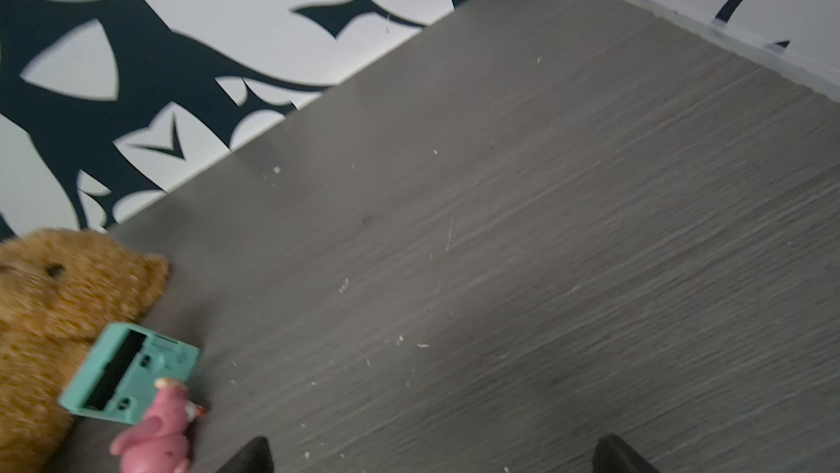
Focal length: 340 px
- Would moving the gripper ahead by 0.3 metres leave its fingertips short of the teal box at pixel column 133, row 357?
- no
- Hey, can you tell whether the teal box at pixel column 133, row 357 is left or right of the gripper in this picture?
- left
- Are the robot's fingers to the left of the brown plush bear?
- no
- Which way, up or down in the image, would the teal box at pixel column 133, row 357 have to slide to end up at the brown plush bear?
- up
